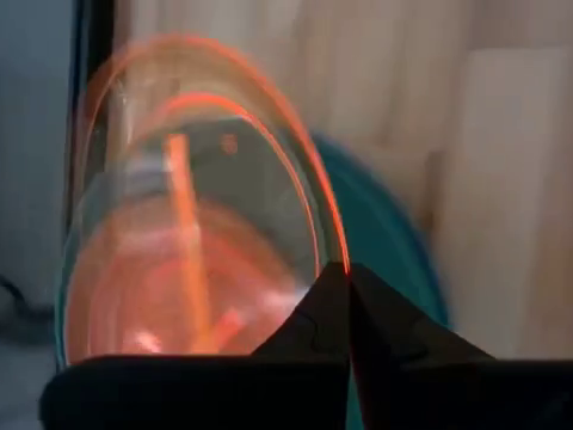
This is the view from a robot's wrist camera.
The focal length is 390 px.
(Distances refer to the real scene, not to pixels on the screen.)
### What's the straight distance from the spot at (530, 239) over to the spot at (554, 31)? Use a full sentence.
Measured point to point, the spot at (530, 239) and the spot at (554, 31) are 98 mm apart.

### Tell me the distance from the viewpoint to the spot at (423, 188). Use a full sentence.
Relative to the camera, the spot at (423, 188) sits at a depth of 199 mm.

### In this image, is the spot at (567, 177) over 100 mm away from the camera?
Yes.

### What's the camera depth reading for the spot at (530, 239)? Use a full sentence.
From where the picture was taken, the spot at (530, 239) is about 176 mm away.

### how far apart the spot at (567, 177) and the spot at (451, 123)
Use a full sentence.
The direct distance between the spot at (567, 177) and the spot at (451, 123) works out to 59 mm.

